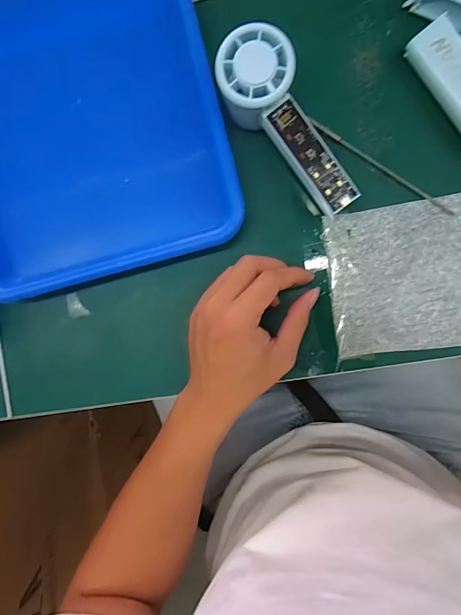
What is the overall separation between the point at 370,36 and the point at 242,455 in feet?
1.489

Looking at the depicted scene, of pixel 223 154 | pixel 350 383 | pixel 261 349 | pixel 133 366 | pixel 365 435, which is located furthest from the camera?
pixel 350 383

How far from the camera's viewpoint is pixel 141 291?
1.171 feet

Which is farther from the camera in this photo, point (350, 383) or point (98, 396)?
point (350, 383)

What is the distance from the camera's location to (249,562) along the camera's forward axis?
28.4cm

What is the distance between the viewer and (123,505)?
331 millimetres

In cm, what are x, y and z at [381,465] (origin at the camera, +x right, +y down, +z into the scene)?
(13.8, 14.4, 34.9)

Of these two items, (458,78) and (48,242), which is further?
(48,242)

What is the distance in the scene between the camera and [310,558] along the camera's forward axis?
0.913 feet

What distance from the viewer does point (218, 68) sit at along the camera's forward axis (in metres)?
0.285

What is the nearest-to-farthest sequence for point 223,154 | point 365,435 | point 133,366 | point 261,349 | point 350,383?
1. point 261,349
2. point 223,154
3. point 133,366
4. point 365,435
5. point 350,383

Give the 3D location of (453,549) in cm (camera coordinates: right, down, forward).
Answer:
(15.6, 16.9, 26.6)

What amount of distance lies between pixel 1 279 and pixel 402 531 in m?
0.396

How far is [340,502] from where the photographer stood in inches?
12.29

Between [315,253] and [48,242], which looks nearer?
[315,253]

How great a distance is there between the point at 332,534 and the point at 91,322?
0.895 ft

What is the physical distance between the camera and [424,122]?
32.3cm

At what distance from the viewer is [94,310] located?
364 mm

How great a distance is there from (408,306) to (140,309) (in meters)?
0.235

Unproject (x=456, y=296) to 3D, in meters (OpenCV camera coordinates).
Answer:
(0.188, -0.009, 0.318)

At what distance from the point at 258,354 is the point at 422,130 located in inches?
9.31

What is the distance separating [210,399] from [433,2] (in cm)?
36.7

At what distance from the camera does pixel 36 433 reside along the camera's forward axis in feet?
1.789
